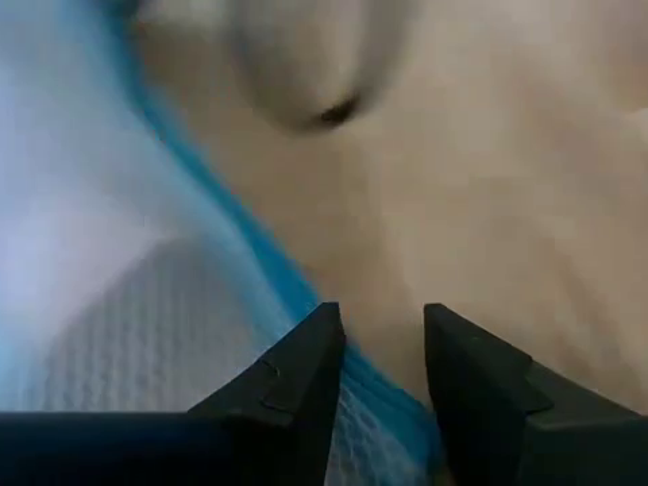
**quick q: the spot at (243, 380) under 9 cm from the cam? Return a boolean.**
true

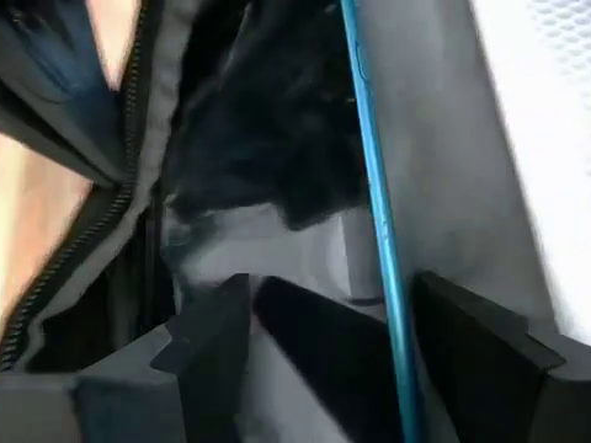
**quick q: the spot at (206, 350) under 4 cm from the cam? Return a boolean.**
false

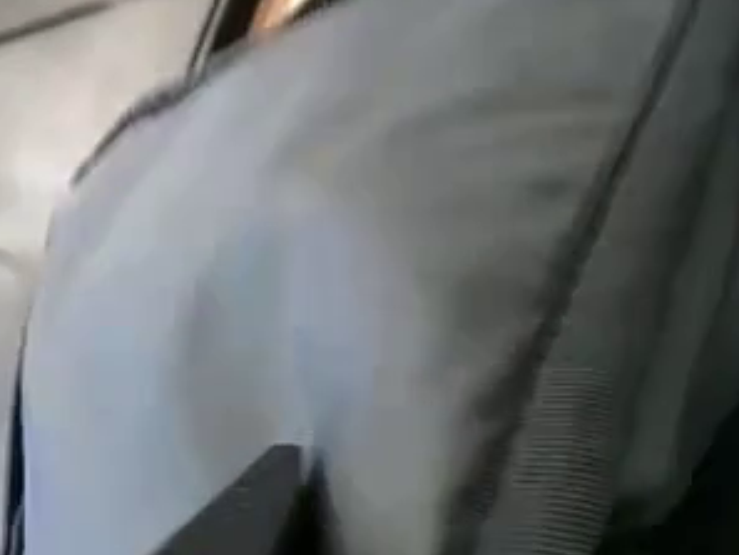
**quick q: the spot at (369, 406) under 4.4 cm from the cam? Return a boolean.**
false

